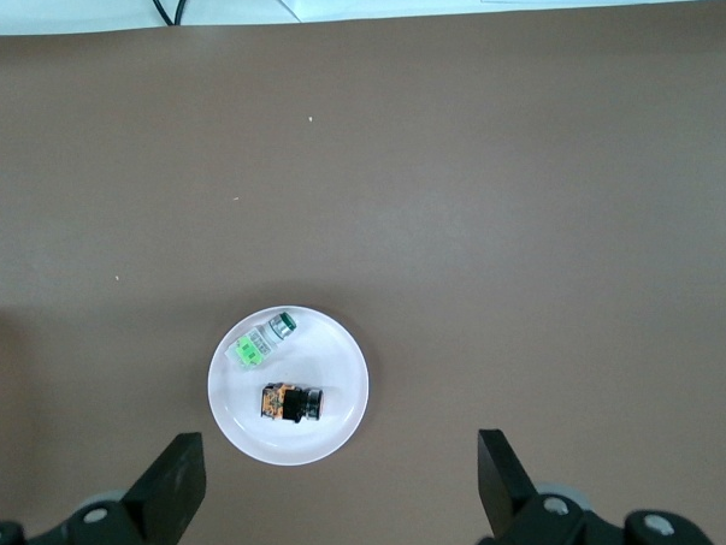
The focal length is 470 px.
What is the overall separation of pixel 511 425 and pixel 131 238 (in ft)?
1.650

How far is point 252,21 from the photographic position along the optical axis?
21.73 inches

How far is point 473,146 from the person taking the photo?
1.815 ft

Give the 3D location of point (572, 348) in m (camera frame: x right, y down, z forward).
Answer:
(0.253, 0.091, 0.556)

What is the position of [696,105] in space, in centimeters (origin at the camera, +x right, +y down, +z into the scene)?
(40.7, -20.4, 55.5)

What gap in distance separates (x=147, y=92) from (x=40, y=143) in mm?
139

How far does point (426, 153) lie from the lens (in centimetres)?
55.3

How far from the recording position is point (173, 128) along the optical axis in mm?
550

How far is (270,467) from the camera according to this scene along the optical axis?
1.822ft

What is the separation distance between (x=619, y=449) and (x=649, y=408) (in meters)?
0.062

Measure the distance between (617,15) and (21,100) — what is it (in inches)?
28.31

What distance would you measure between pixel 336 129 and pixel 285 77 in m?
0.086

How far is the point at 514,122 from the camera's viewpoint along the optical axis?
1.816ft

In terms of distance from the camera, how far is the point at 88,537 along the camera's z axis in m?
0.097

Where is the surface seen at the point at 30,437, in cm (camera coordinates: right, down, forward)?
(-39.1, 19.4, 55.2)

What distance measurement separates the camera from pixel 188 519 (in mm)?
140

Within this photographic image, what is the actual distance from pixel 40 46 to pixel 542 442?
760 millimetres

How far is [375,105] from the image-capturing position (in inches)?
21.75
